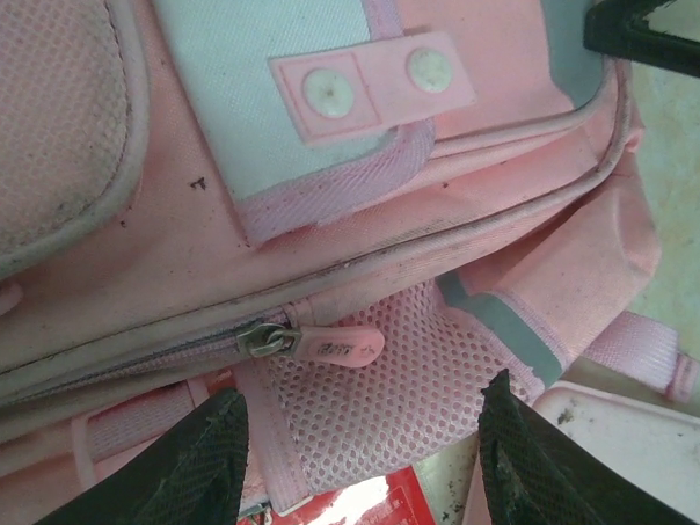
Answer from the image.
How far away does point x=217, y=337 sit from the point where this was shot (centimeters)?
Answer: 11.4
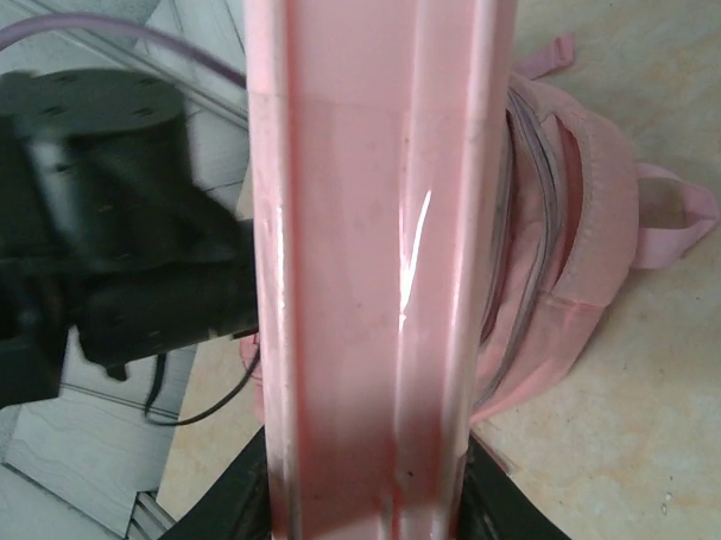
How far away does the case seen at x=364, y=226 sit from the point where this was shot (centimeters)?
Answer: 6.8
